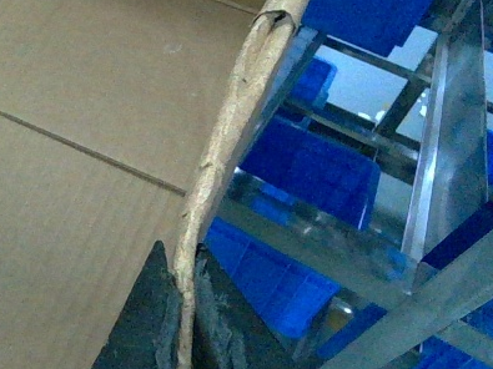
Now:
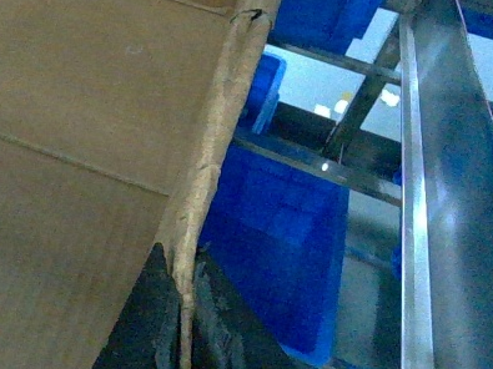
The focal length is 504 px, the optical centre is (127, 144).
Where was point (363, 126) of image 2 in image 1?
[399, 129]
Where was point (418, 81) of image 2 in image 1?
[445, 86]
